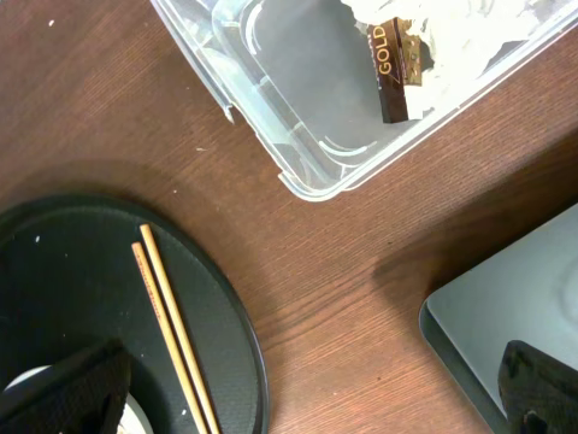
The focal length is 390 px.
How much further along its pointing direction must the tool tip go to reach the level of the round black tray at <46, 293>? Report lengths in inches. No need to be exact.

10 inches more.

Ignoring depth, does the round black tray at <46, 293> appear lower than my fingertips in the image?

No.

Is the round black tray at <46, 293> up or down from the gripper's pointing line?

The gripper should go down.

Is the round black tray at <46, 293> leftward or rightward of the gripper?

Left for the round black tray at <46, 293>.

